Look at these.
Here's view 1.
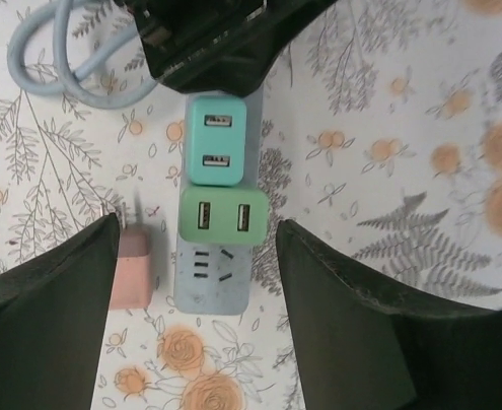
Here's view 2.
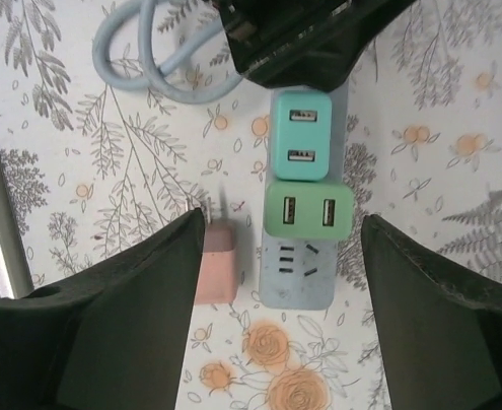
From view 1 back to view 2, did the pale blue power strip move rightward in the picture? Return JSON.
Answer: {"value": "yes"}
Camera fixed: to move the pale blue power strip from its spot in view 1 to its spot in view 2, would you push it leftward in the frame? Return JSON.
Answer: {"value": "no"}
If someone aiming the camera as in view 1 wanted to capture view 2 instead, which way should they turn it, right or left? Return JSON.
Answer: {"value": "left"}
